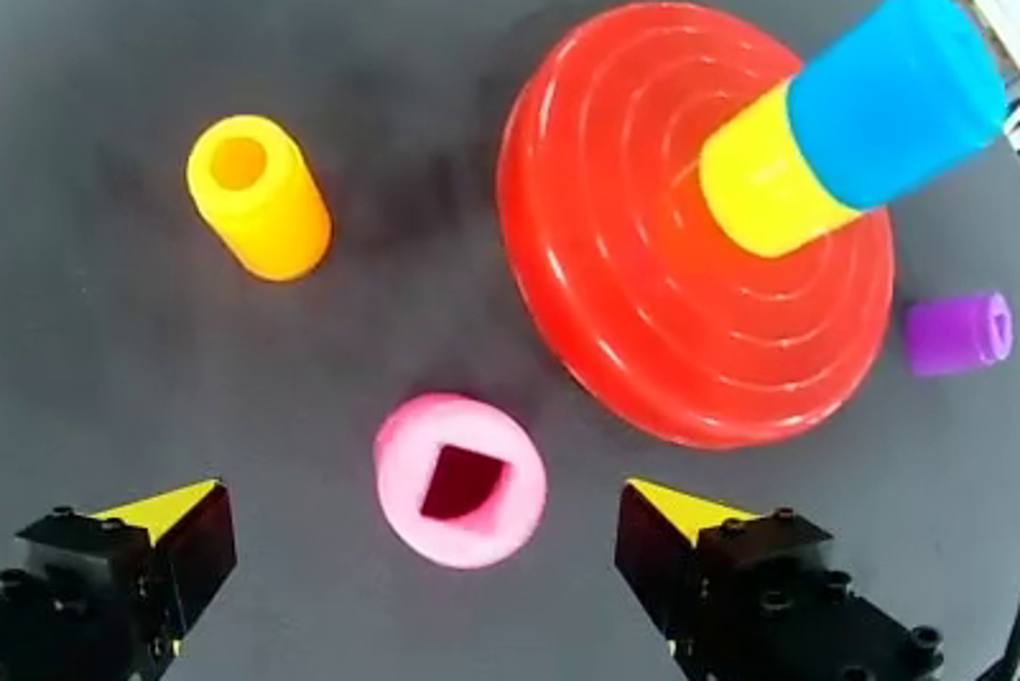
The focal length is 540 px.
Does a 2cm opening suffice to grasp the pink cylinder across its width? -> No
